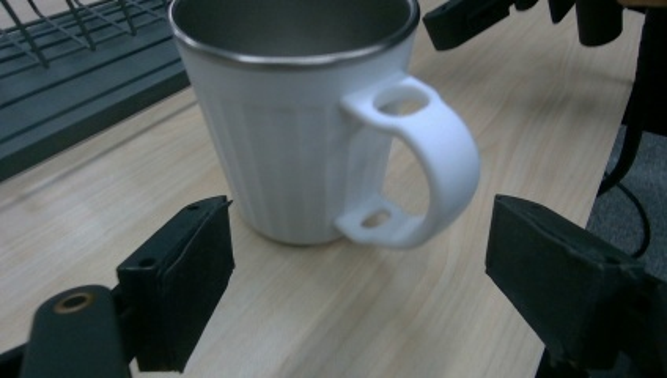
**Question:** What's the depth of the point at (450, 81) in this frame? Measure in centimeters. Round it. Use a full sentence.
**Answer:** The photo places the point at (450, 81) at a depth of 28 centimeters.

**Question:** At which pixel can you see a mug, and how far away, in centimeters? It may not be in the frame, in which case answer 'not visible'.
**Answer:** (290, 133), 12 centimeters

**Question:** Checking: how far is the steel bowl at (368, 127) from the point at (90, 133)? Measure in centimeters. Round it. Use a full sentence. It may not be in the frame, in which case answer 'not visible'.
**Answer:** not visible

